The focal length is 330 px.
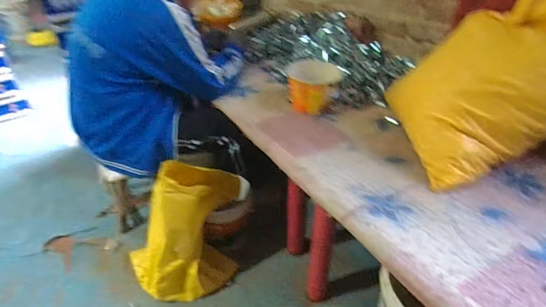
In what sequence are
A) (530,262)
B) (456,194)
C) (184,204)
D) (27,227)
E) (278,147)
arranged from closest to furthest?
(530,262), (456,194), (278,147), (184,204), (27,227)

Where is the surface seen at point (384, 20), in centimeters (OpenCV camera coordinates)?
(38.5, -45.9, 114.0)

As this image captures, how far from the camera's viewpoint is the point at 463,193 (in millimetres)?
642

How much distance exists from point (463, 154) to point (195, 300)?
0.811m

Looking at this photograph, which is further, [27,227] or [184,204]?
[27,227]

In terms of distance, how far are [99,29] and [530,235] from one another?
1.074m

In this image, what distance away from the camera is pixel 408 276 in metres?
0.494

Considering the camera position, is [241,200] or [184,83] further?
[241,200]

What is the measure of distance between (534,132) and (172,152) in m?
0.914

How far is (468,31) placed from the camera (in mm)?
636

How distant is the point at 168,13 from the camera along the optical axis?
0.890m

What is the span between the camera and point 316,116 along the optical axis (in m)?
0.894

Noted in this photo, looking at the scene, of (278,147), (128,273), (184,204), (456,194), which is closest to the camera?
(456,194)

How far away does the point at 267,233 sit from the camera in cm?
138.8

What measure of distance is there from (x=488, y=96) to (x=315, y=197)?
0.375 meters

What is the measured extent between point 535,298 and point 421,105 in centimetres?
38.8

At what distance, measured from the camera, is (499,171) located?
693mm

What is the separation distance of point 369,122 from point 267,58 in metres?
0.551

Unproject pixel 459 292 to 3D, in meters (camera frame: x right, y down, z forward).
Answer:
(0.254, 0.190, 0.452)

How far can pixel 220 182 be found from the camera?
1017mm

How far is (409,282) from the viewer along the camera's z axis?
49.3cm

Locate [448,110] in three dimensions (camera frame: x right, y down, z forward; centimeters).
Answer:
(35.0, -8.7, 65.9)

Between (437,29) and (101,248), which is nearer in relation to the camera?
(437,29)
